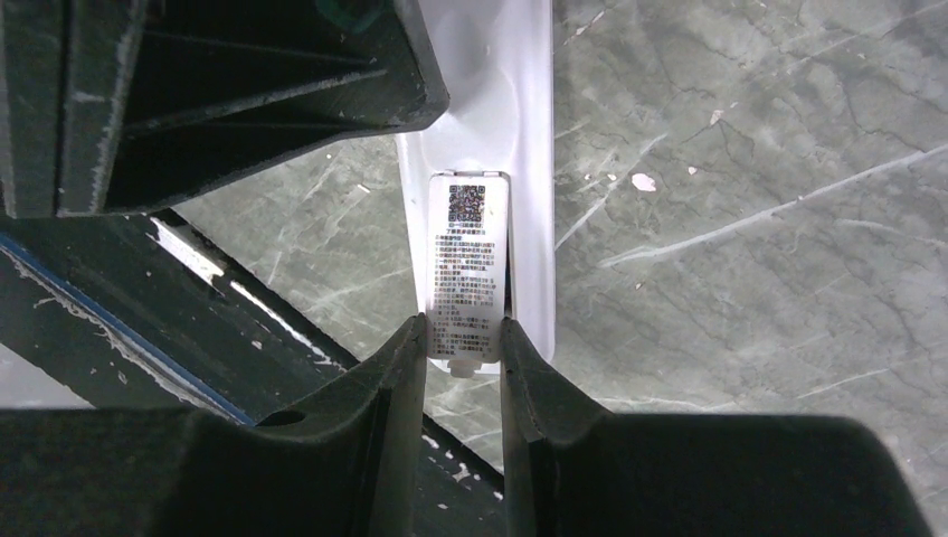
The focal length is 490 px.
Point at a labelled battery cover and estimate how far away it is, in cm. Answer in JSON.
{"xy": [468, 195], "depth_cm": 14.1}
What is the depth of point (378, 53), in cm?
8.9
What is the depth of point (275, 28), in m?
0.075
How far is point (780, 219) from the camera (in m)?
0.159
